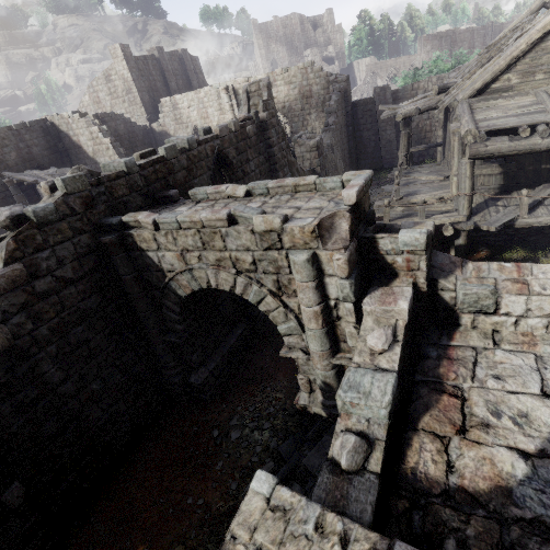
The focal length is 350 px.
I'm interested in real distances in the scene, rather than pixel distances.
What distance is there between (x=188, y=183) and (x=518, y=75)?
1094 cm

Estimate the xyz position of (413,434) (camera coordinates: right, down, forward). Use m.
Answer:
(2.02, 2.30, 5.00)

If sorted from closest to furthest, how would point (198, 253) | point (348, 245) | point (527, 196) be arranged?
1. point (348, 245)
2. point (198, 253)
3. point (527, 196)

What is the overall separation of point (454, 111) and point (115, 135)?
29.0 meters

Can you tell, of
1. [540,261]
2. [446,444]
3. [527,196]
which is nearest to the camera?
[446,444]

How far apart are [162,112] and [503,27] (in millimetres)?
75067

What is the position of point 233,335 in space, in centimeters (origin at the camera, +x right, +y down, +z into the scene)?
(-117, 178, 1059)

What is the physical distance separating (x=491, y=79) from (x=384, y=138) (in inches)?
720

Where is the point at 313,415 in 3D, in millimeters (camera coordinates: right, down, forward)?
(901, 3138, 7907)

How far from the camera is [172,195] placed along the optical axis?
908cm

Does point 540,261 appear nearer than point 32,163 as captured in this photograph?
Yes

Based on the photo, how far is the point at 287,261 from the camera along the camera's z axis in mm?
6239

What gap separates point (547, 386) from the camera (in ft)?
16.5

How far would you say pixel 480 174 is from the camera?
11714mm

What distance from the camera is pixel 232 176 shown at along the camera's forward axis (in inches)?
511

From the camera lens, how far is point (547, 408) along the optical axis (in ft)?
15.6

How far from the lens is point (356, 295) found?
598 cm

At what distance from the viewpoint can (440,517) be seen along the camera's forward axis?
4042 mm

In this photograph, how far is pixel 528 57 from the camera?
10.1 m

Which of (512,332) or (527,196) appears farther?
(527,196)

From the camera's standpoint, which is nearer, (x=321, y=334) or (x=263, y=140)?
(x=321, y=334)

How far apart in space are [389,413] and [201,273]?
176 inches

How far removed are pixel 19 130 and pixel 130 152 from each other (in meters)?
9.27
